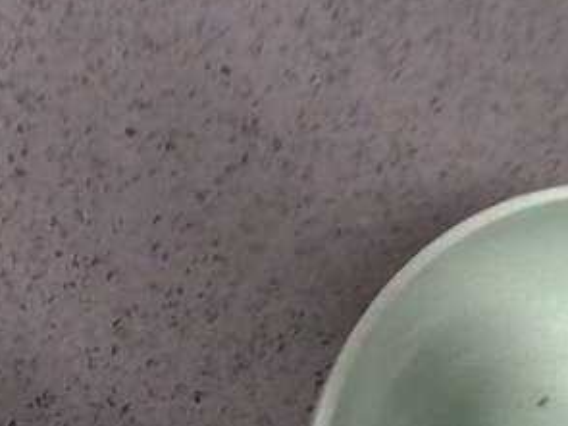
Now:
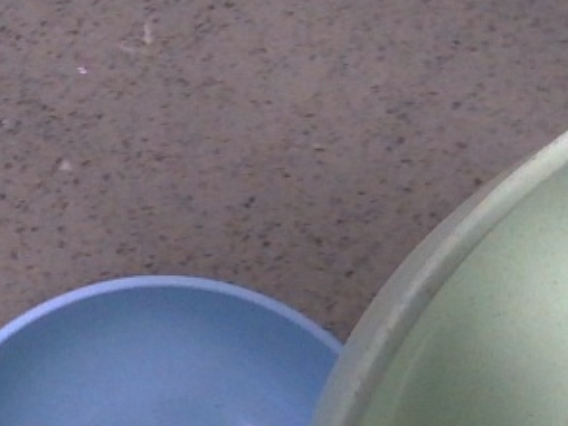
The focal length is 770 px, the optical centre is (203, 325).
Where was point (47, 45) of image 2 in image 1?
out of view
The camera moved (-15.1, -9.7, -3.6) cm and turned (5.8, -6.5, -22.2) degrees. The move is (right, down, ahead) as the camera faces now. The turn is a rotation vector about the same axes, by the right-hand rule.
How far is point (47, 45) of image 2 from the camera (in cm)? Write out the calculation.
Same point in image 1: out of view, so can't triangulate
Depth ≈ 26.1 cm
